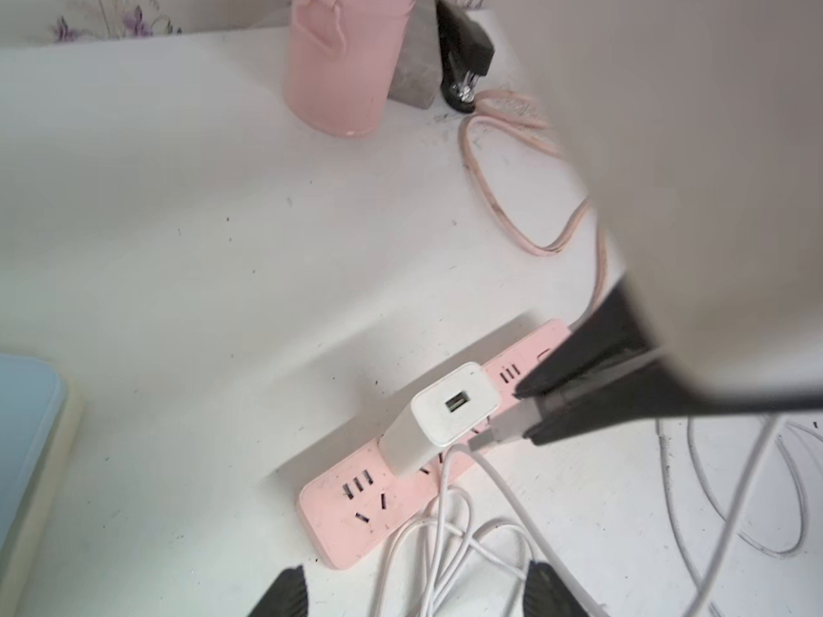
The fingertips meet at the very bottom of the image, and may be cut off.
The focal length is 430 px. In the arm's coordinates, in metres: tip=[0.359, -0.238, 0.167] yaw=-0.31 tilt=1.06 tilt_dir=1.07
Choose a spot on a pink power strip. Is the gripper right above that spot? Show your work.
Pink power strip: at (357, 501)
Spot straight below the gripper: (324, 611)
Gap right in the picture ≈ 0.008 m
Gap up in the picture ≈ 0.046 m
Picture right, in the arm's axes = (cos(yaw), sin(yaw)) = (cos(-0.31), sin(-0.31)) = (0.952, -0.305)
Picture up, in the arm's axes = (-sin(yaw), cos(yaw)) = (0.305, 0.952)
Move = gap right × picture right + gap up × picture up = 0.008 × (0.952, -0.305) + 0.046 × (0.305, 0.952) = (0.022, 0.041) m
Goal = tip + move = (0.359, -0.238) + (0.022, 0.041) = (0.381, -0.197) m
Length of the move = √(0.022² + 0.041²) = 0.047 m
Lined up (within 0.02 m)? 0.047 ≥ 0.02, so no
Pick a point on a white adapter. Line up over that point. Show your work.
White adapter: at (459, 399)
Spot straight below the gripper: (324, 611)
Gap right in the picture ≈ 0.045 m
Gap up in the picture ≈ 0.080 m
Picture right, in the arm's axes = (cos(yaw), sin(yaw)) = (cos(-0.31), sin(-0.31)) = (0.952, -0.305)
Picture up, in the arm's axes = (-sin(yaw), cos(yaw)) = (0.305, 0.952)
Move = gap right × picture right + gap up × picture up = 0.045 × (0.952, -0.305) + 0.080 × (0.305, 0.952) = (0.067, 0.062) m
Goal = tip + move = (0.359, -0.238) + (0.067, 0.062) = (0.426, -0.176) m
Length of the move = √(0.067² + 0.062²) = 0.091 m
Lined up before the move (within 0.02 m)? 0.091 ≥ 0.02, so no
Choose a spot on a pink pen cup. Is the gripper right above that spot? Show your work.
Pink pen cup: at (348, 15)
Spot straight below the gripper: (324, 611)
Gap right in the picture ≈ -0.036 m (as if seen from straight overhead; perspective puts the point's pixel right of the landing spot)
Gap up in the picture ≈ 0.337 m
Picture right, in the arm's axes = (cos(yaw), sin(yaw)) = (cos(-0.31), sin(-0.31)) = (0.952, -0.305)
Picture up, in the arm's axes = (-sin(yaw), cos(yaw)) = (0.305, 0.952)
Move = gap right × picture right + gap up × picture up = -0.036 × (0.952, -0.305) + 0.337 × (0.305, 0.952) = (0.069, 0.332) m
Goal = tip + move = (0.359, -0.238) + (0.069, 0.332) = (0.428, 0.094) m
Length of the move = √(0.069² + 0.332²) = 0.339 m
Lined up (within 0.02 m)? 0.339 ≥ 0.02, so no
